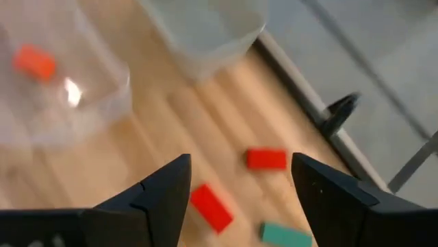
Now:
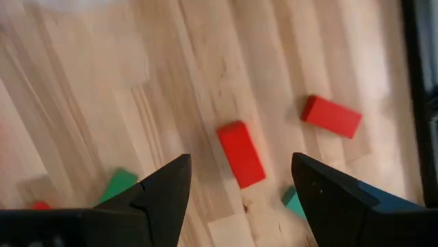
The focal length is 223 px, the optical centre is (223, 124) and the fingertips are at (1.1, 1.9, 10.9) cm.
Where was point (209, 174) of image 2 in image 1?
[192, 235]
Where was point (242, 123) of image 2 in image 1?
[206, 185]
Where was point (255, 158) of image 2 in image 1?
[220, 205]
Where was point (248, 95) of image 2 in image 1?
[203, 163]
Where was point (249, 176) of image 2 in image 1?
[220, 221]
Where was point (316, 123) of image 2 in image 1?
[257, 166]
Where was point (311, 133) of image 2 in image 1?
[260, 177]
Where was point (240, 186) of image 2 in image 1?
[217, 231]
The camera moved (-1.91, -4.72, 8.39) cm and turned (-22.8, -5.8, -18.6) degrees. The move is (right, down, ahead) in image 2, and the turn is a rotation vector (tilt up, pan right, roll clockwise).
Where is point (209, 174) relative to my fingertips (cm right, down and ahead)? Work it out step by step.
Match in image 1: (192, 235)
Lens distortion: small
With the camera's turn undone = (192, 235) rotated by (22.8, 5.8, 18.6) degrees = (200, 129)
Shift in y = 129 - 174 = -45 px
Pixels from centre = 129 - 124 = 5 px
Depth = (focal length * move down - pixels from centre * move ahead) / shift = (223 * (-4.72) - 5 * 8.39) / (-45) = (-1052.56 - 41.95) / (-45) = -1094.51 / (-45) = 24.3 cm
Right of the camera = (x - centre x) * depth / focal length = (209 - 223) * 24.3 / 223 = -1.5 cm
Down from the camera = (y - centre y) * depth / focal length = (174 - 124) * 24.3 / 223 = 5.4 cm
Offset = (right, down, depth) - fingertips = (-1.5, 5.4, 24.3) - (1.1, 1.9, 10.9) = (-2.6, 3.5, 13.4) cm
If I closed now, would that point be between the fingertips? no
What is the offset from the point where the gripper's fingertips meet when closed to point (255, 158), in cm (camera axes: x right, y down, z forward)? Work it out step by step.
Match in image 1: (220, 205)
Lens distortion: small
With the camera's turn undone = (220, 205) rotated by (22.8, 5.8, 18.6) degrees = (232, 113)
Shift in y = 113 - 158 = -45 px
Pixels from centre = 113 - 124 = -11 px
Depth = (focal length * move down - pixels from centre * move ahead) / shift = (223 * (-4.72) - (-11) * 8.39) / (-45) = (-1052.56 - (-92.29)) / (-45) = -960.27 / (-45) = 21.3 cm
Right of the camera = (x - centre x) * depth / focal length = (255 - 223) * 21.3 / 223 = 3.1 cm
Down from the camera = (y - centre y) * depth / focal length = (158 - 124) * 21.3 / 223 = 3.2 cm
Offset = (right, down, depth) - fingertips = (3.1, 3.2, 21.3) - (1.1, 1.9, 10.9) = (2.0, 1.3, 10.4) cm
If I closed now, would that point be between the fingertips? no
